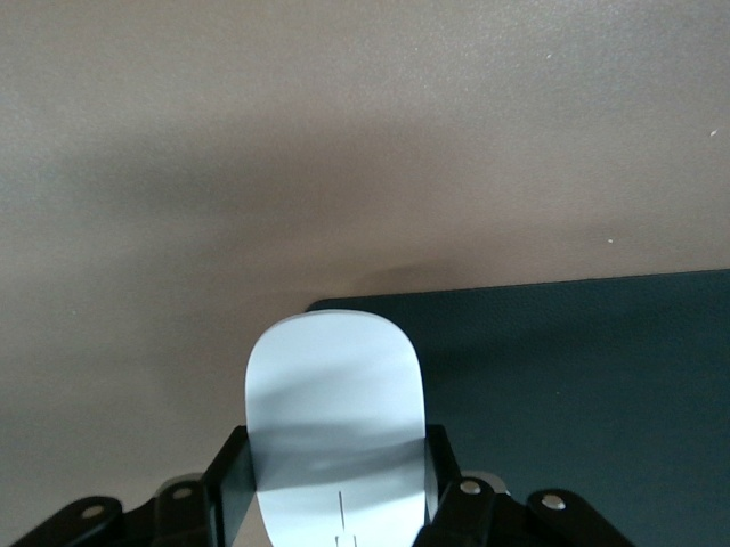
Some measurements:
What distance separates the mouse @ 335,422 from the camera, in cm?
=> About 14.7cm.
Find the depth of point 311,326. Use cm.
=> Around 14.0cm.
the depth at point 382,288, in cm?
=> Estimated at 18.1cm.
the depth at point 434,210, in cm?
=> I'd estimate 16.9cm.
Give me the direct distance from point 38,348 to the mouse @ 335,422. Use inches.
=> My estimate is 5.5in.
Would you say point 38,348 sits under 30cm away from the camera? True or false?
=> True.
